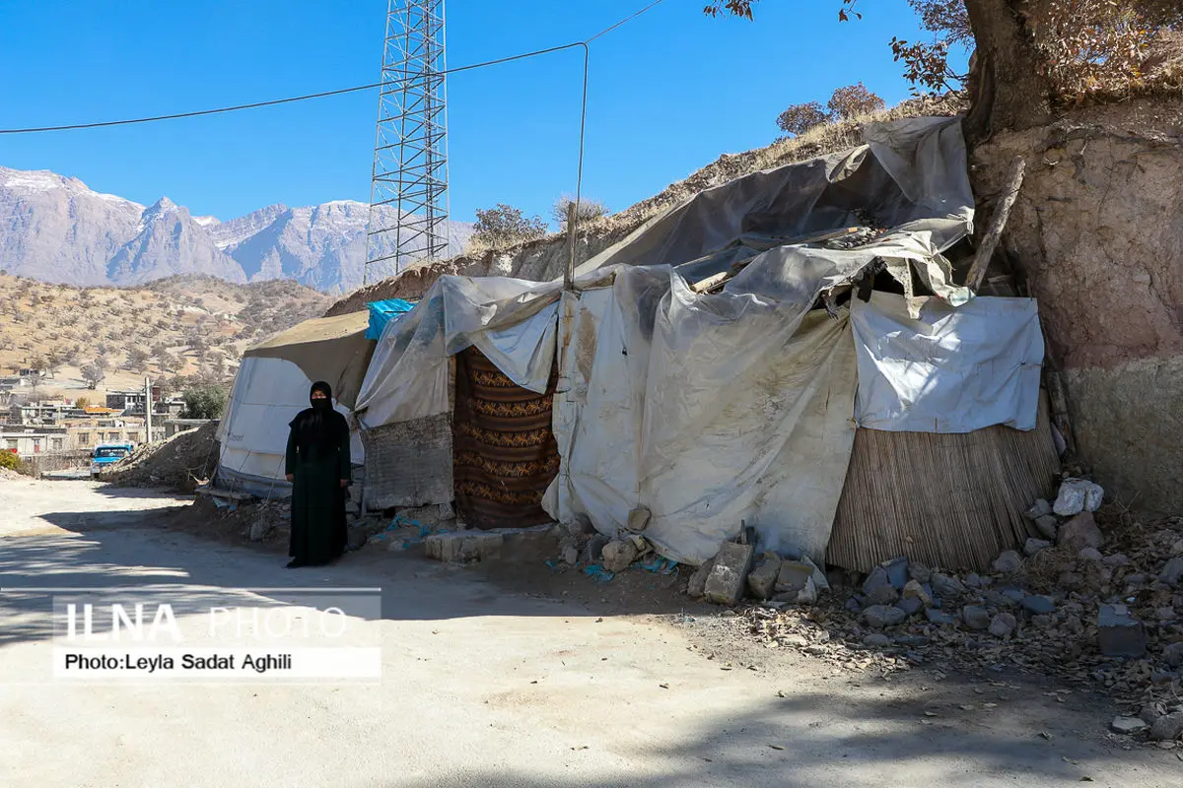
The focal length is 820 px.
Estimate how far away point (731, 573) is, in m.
4.648
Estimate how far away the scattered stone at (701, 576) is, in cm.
484.4
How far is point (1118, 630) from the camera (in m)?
3.535
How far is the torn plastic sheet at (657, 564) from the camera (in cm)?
531.2
